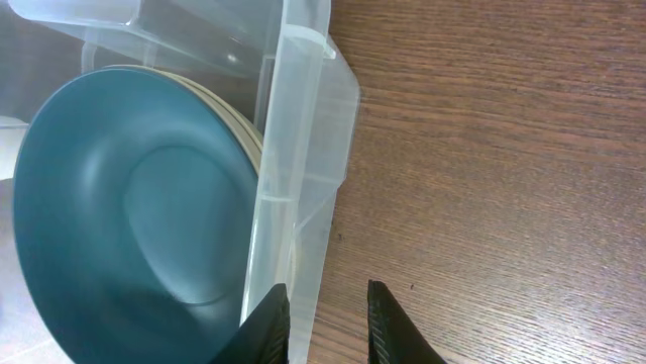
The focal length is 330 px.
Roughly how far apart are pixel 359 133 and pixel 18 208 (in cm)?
23.9

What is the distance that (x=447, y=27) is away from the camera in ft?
0.628

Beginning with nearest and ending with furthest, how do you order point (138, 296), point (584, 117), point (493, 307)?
point (584, 117), point (493, 307), point (138, 296)

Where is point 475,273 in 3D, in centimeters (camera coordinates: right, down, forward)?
(9.7, 5.8, 20.4)

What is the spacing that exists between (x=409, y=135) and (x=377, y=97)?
1.26 inches

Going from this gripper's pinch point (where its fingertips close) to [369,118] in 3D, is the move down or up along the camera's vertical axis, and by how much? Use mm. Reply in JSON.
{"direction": "up", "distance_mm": 75}

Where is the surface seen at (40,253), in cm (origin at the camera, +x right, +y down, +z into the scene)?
(-20.0, 5.2, 23.3)

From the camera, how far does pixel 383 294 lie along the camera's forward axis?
0.082 metres

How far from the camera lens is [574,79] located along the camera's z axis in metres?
0.174

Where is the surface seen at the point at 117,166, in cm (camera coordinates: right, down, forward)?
(-14.9, -1.1, 24.0)

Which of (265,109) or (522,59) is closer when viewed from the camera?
(522,59)

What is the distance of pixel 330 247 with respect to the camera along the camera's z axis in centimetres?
23.4

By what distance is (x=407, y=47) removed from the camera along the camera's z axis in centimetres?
20.0

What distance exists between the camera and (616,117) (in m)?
0.170

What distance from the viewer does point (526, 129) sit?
185mm

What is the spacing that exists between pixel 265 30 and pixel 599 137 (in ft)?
0.683

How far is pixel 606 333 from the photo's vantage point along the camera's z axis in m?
0.184

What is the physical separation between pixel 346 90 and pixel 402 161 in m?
0.057

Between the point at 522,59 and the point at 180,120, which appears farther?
the point at 180,120

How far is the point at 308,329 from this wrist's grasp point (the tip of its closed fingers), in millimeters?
167

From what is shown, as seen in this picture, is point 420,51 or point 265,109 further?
point 265,109

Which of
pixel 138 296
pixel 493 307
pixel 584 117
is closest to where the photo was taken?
pixel 584 117

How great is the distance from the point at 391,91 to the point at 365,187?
0.209 ft

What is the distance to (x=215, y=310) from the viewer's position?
23.5cm

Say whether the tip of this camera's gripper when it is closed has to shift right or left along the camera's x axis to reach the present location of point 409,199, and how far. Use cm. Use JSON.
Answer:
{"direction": "right", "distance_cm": 5.8}

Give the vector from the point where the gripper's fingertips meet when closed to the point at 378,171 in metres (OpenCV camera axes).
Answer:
(0.038, -0.041, 0.121)

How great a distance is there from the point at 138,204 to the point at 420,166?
0.681ft
